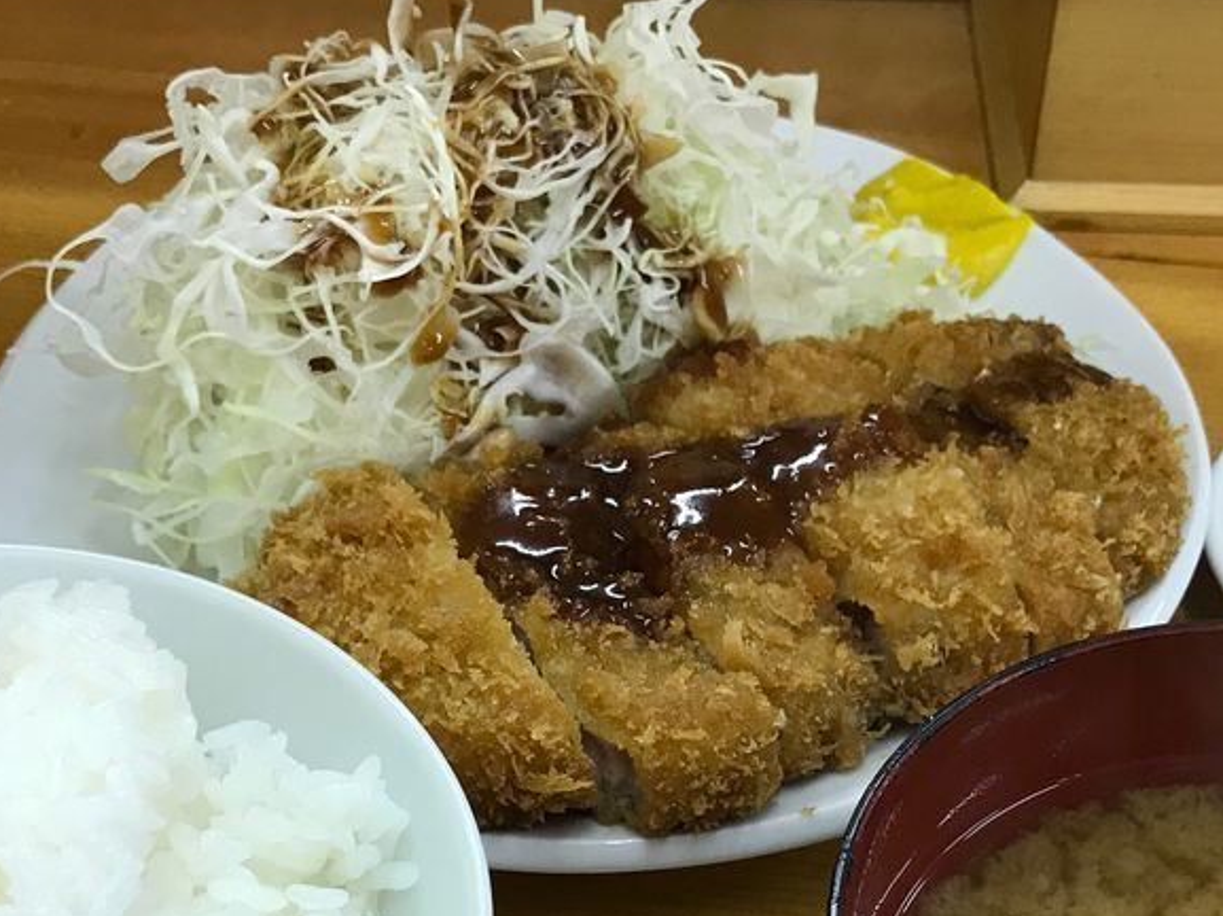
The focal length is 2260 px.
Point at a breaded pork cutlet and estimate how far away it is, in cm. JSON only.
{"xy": [982, 395], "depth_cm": 40.5}
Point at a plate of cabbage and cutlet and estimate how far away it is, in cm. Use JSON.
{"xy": [596, 410], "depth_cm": 42.4}
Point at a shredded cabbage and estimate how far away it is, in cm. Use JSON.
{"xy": [450, 244], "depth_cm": 42.2}
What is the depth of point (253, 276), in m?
0.423
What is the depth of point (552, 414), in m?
0.421
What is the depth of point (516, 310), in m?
0.428
